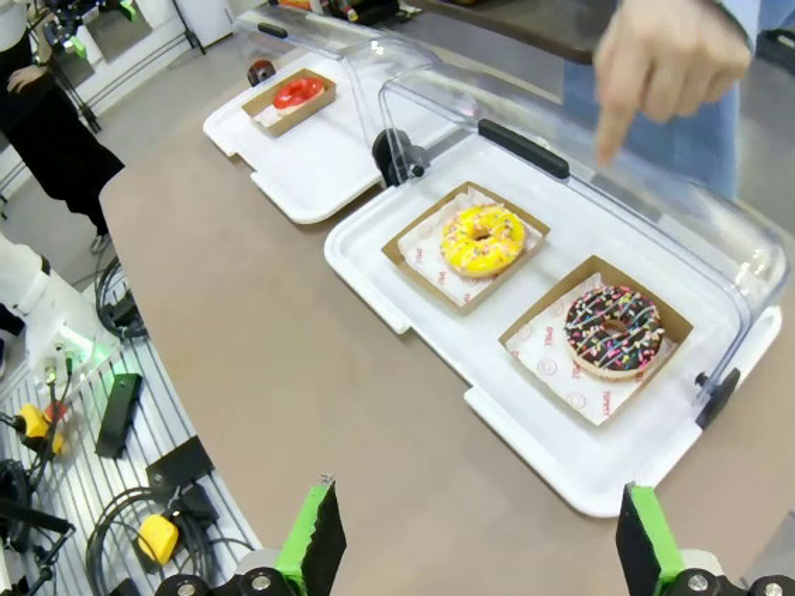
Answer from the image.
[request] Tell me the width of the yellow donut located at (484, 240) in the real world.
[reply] 3.6 inches
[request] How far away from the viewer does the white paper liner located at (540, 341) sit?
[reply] 19.7 inches
